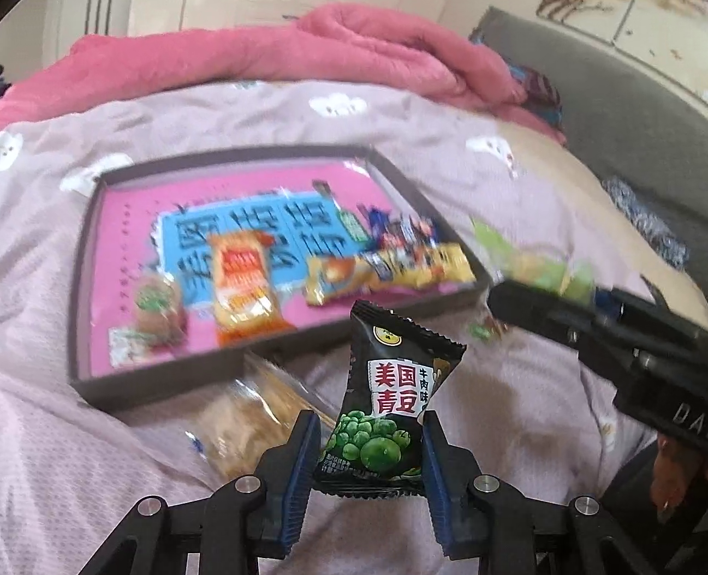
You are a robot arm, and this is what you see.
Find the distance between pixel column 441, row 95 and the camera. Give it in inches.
34.9 in.
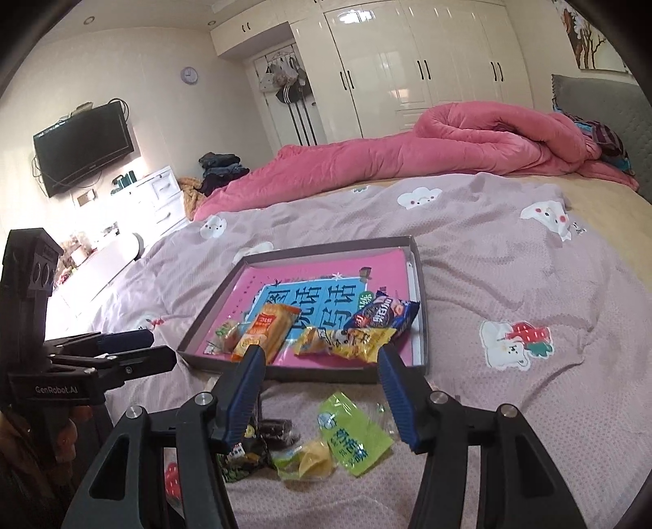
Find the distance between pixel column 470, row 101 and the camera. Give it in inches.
25.5 in.
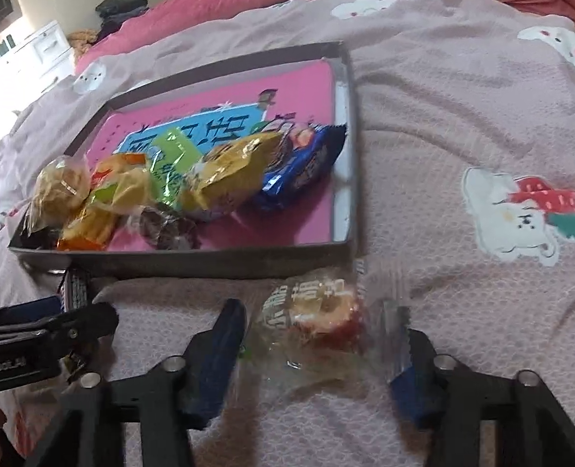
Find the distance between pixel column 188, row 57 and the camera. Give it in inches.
15.1 in.
